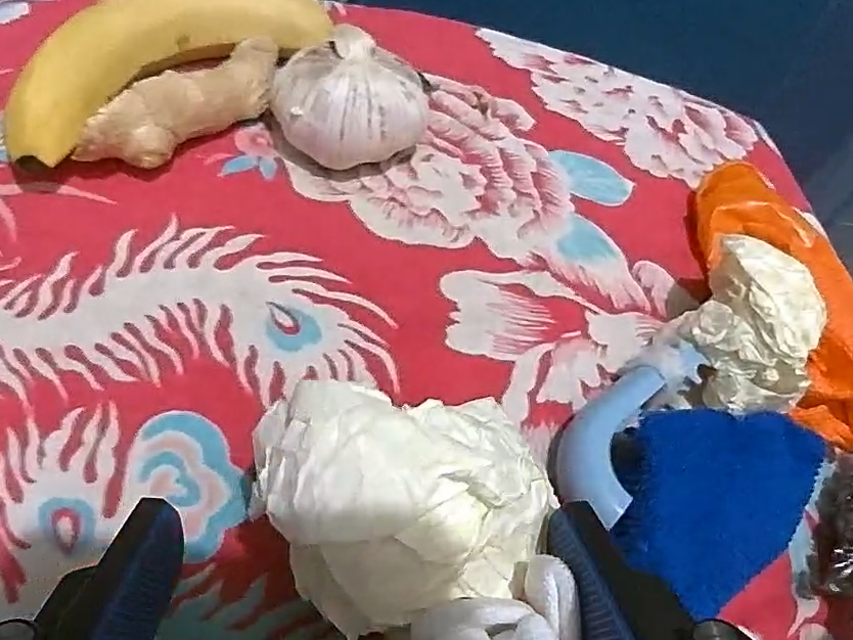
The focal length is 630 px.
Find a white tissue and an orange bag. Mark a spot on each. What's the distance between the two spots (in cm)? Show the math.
White tissue: at (398, 513), depth ≈ 10.5 cm
Orange bag: at (733, 199), depth ≈ 23.7 cm
Offset across the image ≈ 17.8 cm
Depth offset = 23.7 - 10.5 = 13.2 cm
Straight-line distance = √(offset across the image² + depth offset²) = √(17.8² + 13.2²) = 22.2 cm
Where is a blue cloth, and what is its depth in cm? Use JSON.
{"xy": [717, 486], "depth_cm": 14.8}
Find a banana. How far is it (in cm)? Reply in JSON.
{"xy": [166, 19], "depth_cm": 20.7}
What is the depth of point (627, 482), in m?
0.152
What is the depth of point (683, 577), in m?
0.135
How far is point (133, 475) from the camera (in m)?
0.145
